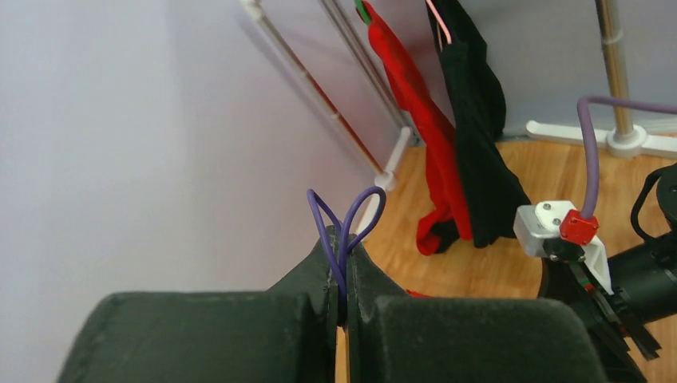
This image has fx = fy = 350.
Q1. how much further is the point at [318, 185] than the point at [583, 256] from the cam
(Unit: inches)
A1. approximately 21.1 inches

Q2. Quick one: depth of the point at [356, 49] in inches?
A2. approximately 33.1 inches

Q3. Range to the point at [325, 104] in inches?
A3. approximately 29.2 inches

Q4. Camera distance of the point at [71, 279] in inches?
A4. approximately 18.5 inches

